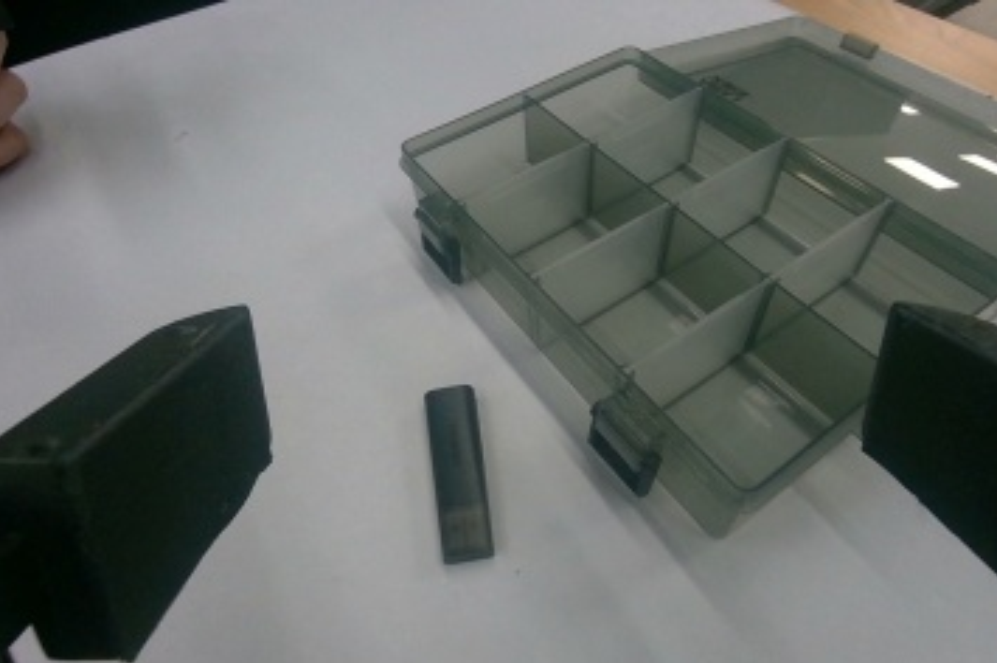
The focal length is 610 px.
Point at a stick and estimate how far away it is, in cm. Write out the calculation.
Pixel: (461, 473)
Edges: (449, 389), (469, 559)
Size in pixels = sqrt((469 - 449)^2 + (559 - 389)^2) = 171 px
Physical size ≈ 5.9 cm
Distance from the camera = focal length * physical size / size in pixels = 610 * 5.9 / 171 = 21.0 cm
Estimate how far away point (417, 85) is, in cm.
36.5
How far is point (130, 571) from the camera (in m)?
0.062
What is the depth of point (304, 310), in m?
0.260
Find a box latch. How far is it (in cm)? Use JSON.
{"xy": [624, 445], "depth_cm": 18.6}
